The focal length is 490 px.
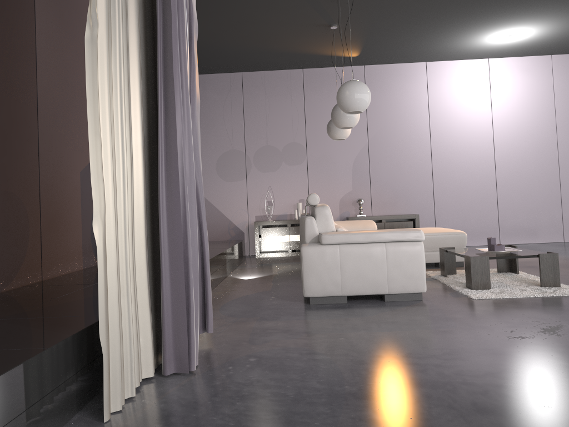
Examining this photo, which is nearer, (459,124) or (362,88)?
(362,88)

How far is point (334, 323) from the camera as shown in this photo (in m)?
3.10

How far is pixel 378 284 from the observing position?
3.70m

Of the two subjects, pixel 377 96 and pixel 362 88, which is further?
pixel 377 96

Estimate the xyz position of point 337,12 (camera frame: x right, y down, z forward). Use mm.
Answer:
(615, -2067, 5762)

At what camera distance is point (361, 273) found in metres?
3.70

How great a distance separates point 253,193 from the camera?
7999 mm

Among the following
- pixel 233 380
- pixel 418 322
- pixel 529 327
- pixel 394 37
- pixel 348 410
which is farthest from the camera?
pixel 394 37

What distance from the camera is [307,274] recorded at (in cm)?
372

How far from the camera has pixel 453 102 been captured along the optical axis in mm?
7940

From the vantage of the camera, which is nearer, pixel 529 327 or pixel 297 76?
pixel 529 327

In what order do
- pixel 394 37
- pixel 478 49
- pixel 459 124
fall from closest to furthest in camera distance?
1. pixel 394 37
2. pixel 478 49
3. pixel 459 124

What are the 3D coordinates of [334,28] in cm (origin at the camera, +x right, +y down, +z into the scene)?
(63, -203, 619)

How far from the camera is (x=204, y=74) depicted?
8092 millimetres

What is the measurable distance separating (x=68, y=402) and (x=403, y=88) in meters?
7.16

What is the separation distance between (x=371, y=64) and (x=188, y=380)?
6.70m

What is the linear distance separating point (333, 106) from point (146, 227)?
6084 millimetres

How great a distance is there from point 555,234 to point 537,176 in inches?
37.7

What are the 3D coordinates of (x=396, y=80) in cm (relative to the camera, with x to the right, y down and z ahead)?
(182, -176, 798)

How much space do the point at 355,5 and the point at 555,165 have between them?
4.49m

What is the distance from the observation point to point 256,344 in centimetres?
270

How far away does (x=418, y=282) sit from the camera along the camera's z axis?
3.69 meters

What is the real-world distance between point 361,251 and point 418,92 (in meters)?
4.97
